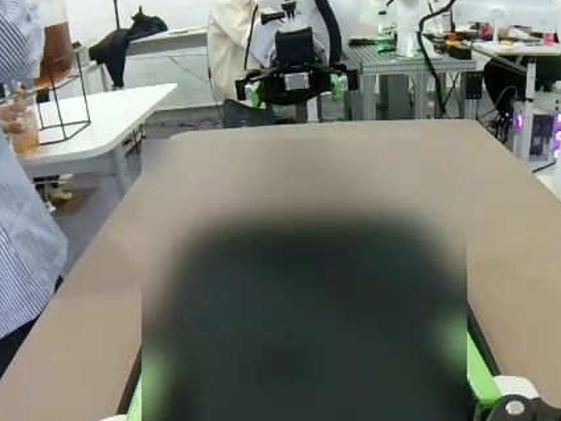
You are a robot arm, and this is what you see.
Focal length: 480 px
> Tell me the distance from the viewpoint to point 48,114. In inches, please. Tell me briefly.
From the lens, point 48,114 is about 46.3 in away.
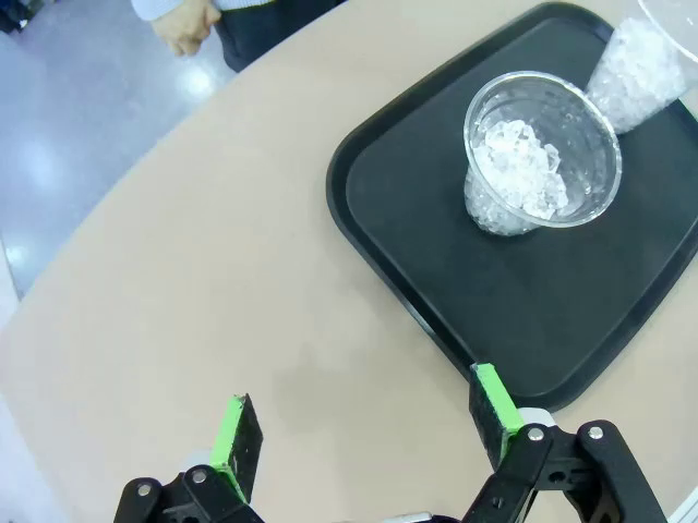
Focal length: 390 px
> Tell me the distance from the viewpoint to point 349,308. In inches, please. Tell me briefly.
From the lens, point 349,308 is about 12.0 in away.
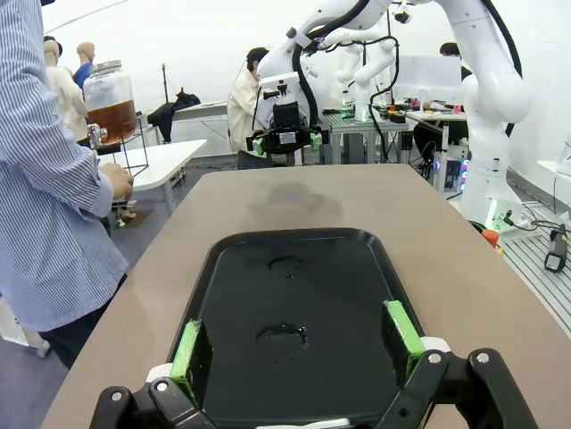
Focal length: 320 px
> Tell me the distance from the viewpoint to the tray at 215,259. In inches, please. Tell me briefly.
From the lens, the tray at 215,259 is about 19.0 in away.
